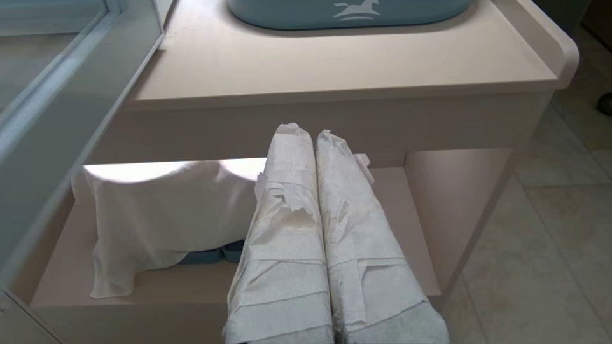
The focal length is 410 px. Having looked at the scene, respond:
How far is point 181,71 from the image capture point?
0.463 m

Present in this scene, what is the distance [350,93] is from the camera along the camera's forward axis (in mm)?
442

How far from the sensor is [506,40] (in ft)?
1.643

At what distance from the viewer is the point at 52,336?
87.2cm

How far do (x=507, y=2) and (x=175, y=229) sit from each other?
0.621m

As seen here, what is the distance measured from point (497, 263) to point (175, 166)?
1037 mm

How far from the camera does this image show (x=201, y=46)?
0.498 meters

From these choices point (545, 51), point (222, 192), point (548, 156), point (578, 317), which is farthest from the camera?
point (548, 156)

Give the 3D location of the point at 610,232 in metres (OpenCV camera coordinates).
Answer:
(0.955, 0.190, 1.375)

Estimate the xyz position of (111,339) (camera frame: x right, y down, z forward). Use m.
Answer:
(-0.433, 0.372, 0.895)

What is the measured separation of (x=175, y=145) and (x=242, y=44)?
5.80 inches

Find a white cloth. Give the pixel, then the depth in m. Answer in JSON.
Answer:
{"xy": [161, 217], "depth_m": 0.733}

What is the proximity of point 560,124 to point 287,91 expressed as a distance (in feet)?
5.311

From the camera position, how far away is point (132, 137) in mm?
471

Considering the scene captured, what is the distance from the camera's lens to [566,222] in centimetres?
139.9

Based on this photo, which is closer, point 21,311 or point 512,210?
point 21,311

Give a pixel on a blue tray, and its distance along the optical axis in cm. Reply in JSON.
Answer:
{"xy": [352, 4], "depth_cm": 50.5}

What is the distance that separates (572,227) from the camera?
138.4cm

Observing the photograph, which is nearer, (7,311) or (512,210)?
(7,311)
